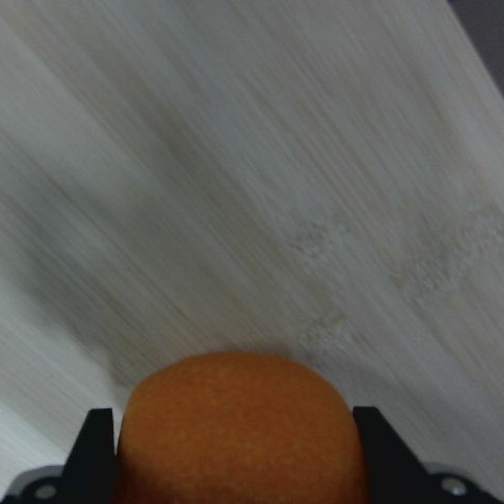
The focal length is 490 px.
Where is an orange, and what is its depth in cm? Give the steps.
Position in the image: (229, 427)
Edge pixels: (122, 428), (356, 428)
Size in the image = 356 - 122 = 234 px
Physical size ≈ 6.5 cm
Depth = focal length · physical size / size in the image = 490 · 6.5 / 234 = 13.6 cm
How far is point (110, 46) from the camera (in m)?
0.132
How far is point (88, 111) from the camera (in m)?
0.138
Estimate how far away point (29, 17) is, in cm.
13.0
